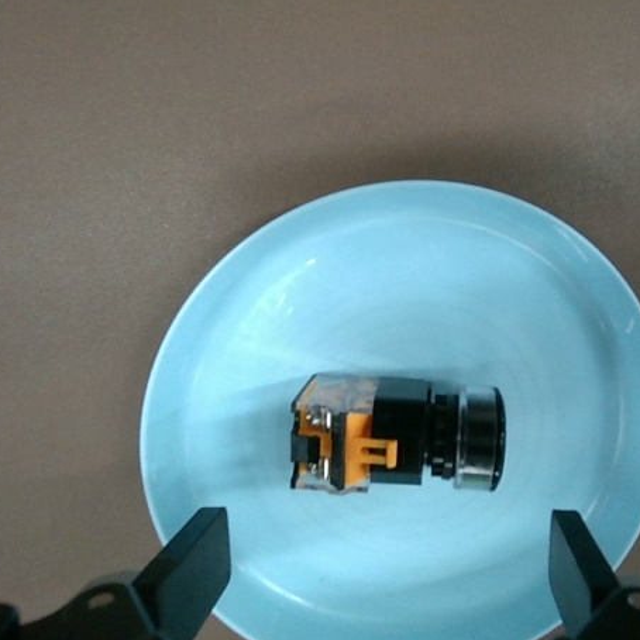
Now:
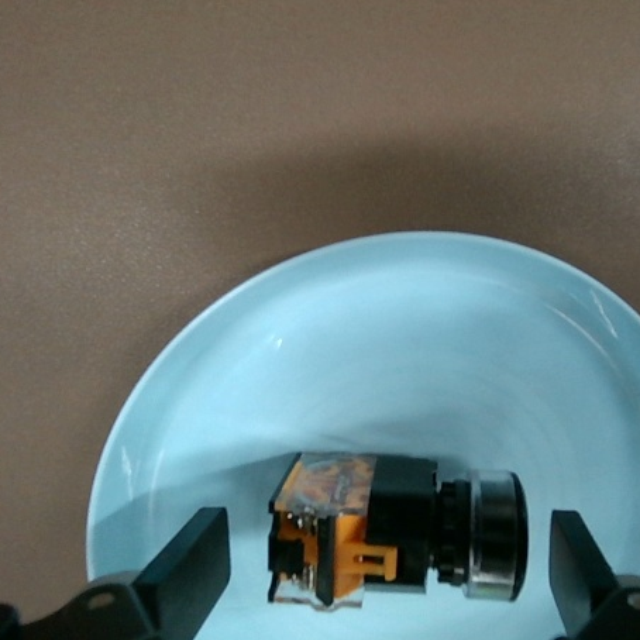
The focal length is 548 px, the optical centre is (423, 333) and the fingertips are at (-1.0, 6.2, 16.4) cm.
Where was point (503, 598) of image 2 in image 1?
[485, 488]
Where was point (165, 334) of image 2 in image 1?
[200, 273]
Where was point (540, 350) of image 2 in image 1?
[521, 288]
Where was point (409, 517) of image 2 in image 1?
[407, 418]
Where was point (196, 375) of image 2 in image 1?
[228, 306]
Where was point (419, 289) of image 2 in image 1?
[417, 234]
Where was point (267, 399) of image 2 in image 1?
[286, 329]
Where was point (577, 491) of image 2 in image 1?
[552, 410]
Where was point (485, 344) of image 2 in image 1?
[475, 284]
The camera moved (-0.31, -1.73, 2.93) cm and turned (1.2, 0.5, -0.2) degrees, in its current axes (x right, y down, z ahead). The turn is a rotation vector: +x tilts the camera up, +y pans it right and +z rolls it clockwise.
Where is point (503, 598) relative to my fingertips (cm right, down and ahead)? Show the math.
In image 1: (485, 488)
Lens distortion: small
Corrected for the turn = (485, 488) rotated by (-1.2, -0.5, 0.2) degrees = (480, 501)
Parallax in y = 501 - 598 = -97 px
Pixels from centre = 501 - 333 = 168 px
Depth = (focal length * move down - pixels from centre * move ahead) / parallax = (548 * (-1.73) - 168 * 2.93) / (-97) = (-948.04 - 492.24) / (-97) = -1440.28 / (-97) = 14.8 cm
Right of the camera = (x - centre x) * depth / focal length = (503 - 423) * 14.8 / 548 = 2.2 cm
Down from the camera = (y - centre y) * depth / focal length = (598 - 333) * 14.8 / 548 = 7.2 cm
Offset = (right, down, depth) - fingertips = (2.2, 7.2, 14.8) - (-1.0, 6.2, 16.4) = (3.2, 1.0, -1.6) cm
Between the fingers? maybe
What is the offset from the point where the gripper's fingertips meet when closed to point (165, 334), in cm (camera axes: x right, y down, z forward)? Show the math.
In image 1: (200, 273)
Lens distortion: small
Corrected for the turn = (200, 273) rotated by (-1.2, -0.5, 0.2) degrees = (195, 284)
Parallax in y = 284 - 334 = -50 px
Pixels from centre = 284 - 333 = -49 px
Depth = (focal length * move down - pixels from centre * move ahead) / parallax = (548 * (-1.73) - (-49) * 2.93) / (-50) = (-948.04 - (-143.57)) / (-50) = -804.47 / (-50) = 16.1 cm
Right of the camera = (x - centre x) * depth / focal length = (165 - 423) * 16.1 / 548 = -7.6 cm
Down from the camera = (y - centre y) * depth / focal length = (334 - 333) * 16.1 / 548 = 0.0 cm
Offset = (right, down, depth) - fingertips = (-7.6, 0.0, 16.1) - (-1.0, 6.2, 16.4) = (-6.6, -6.2, -0.3) cm
Between the fingers? no
